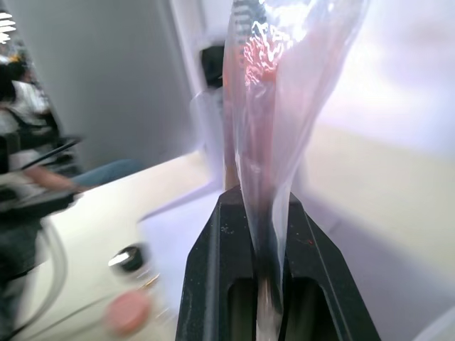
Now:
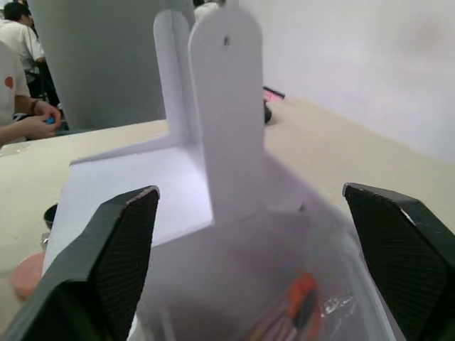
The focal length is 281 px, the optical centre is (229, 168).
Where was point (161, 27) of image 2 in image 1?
[202, 103]
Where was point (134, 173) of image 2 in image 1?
[200, 219]
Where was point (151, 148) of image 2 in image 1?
[204, 195]
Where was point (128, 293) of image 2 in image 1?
on the gripper
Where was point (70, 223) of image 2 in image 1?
[171, 267]
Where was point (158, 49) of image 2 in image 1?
[201, 119]
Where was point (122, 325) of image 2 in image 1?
on the gripper
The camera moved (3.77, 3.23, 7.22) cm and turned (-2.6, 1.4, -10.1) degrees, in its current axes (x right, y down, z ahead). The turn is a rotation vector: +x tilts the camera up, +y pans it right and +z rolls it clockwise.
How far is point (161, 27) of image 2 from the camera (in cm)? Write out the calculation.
Match in image 1: (202, 103)
Lens distortion: small
Corrected for the turn = (202, 103) rotated by (2.6, -1.4, 10.1) degrees = (208, 85)
Parallax in y = 85 - 27 = 58 px
Pixels from centre = 85 - 168 = -83 px
Depth = (focal length * move down - pixels from centre * move ahead) / parallax = (281 * 3.23 - (-83) * 7.22) / 58 = (907.63 - (-599.26)) / 58 = 1506.89 / 58 = 26.0 cm
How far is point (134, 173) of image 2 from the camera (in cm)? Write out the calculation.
Match in image 1: (200, 219)
Lens distortion: small
Corrected for the turn = (200, 219) rotated by (2.6, -1.4, 10.1) degrees = (186, 200)
Parallax in x = 186 - 134 = 52 px
Pixels from centre = 186 - 229 = -43 px
Depth = (focal length * move right - pixels from centre * move ahead) / parallax = (281 * 3.77 - (-43) * 7.22) / 52 = (1059.37 - (-310.46)) / 52 = 1369.83 / 52 = 26.3 cm
